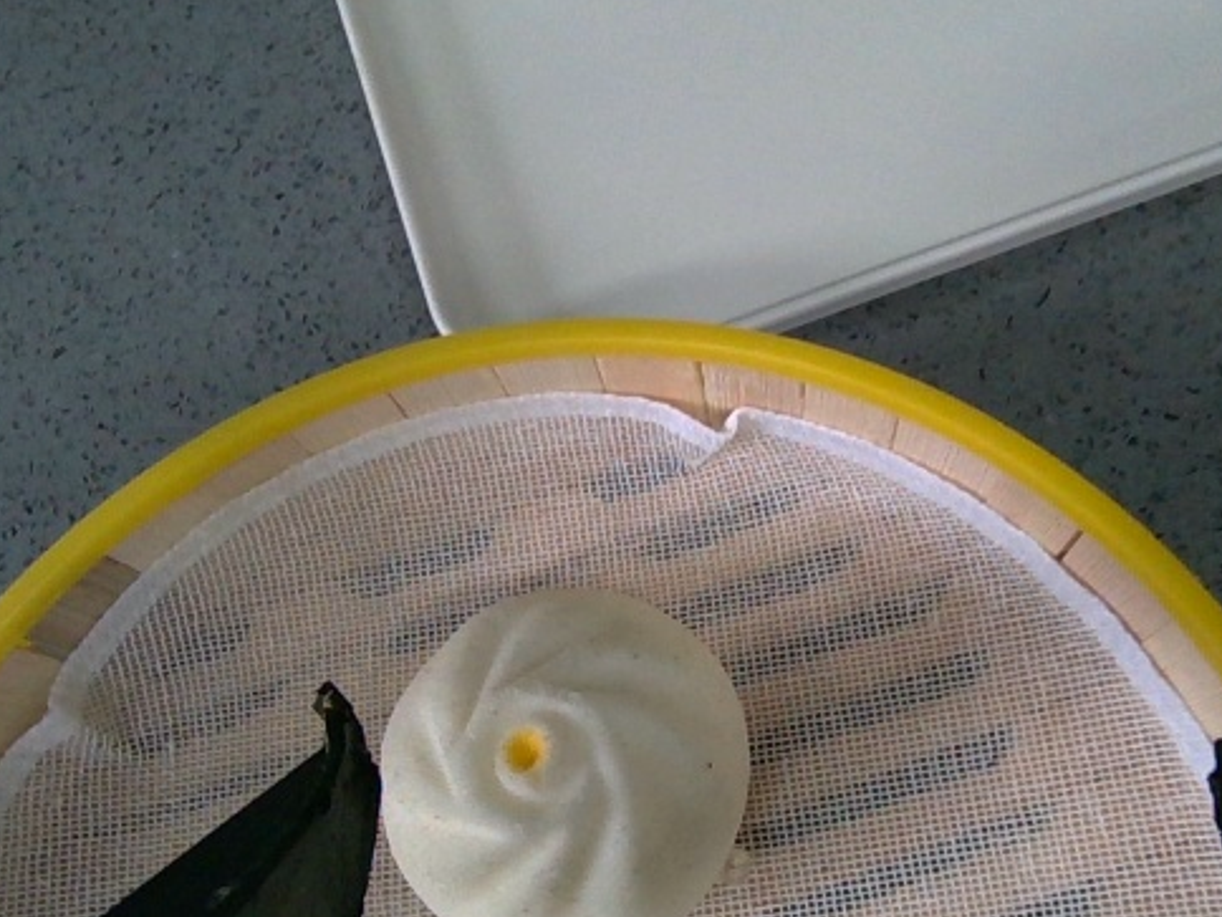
Is the breadth of the bun at [561, 784] smaller than 100 millimeters? (yes/no) yes
